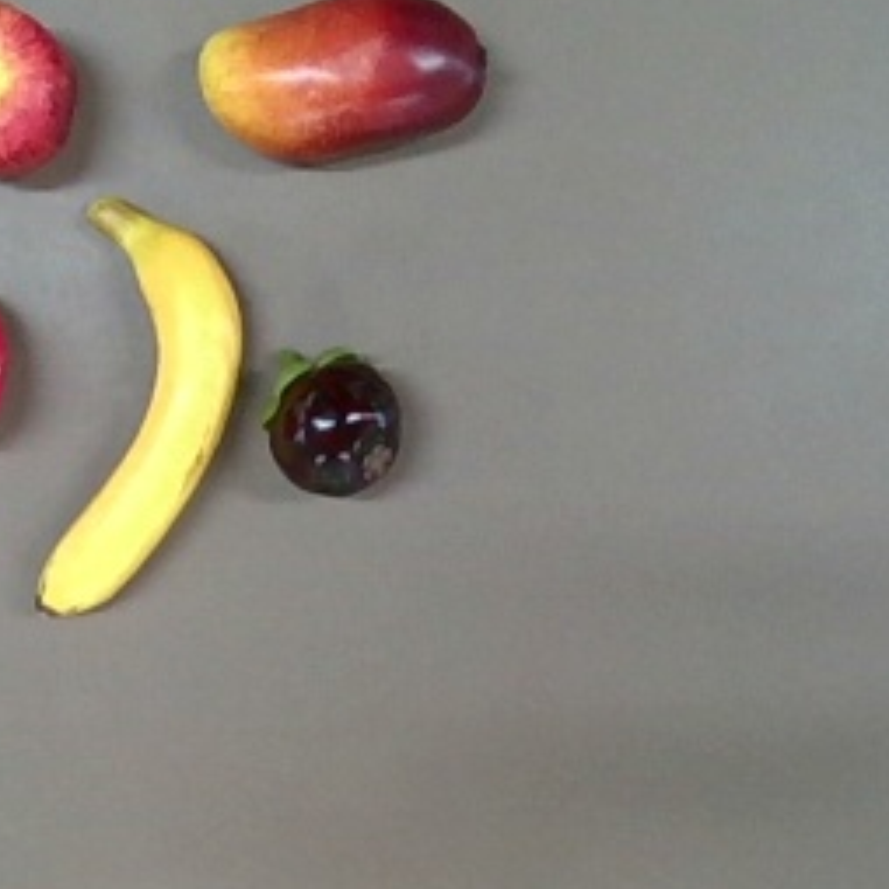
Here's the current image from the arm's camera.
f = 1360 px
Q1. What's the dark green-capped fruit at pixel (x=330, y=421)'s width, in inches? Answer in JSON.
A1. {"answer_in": 2.3}

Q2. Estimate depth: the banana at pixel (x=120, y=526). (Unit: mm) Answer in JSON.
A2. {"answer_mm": 613}

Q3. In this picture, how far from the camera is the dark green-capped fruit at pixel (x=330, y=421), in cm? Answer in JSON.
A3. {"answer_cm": 58.7}

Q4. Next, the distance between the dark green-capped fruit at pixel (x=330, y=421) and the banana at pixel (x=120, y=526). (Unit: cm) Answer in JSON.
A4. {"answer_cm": 10.7}

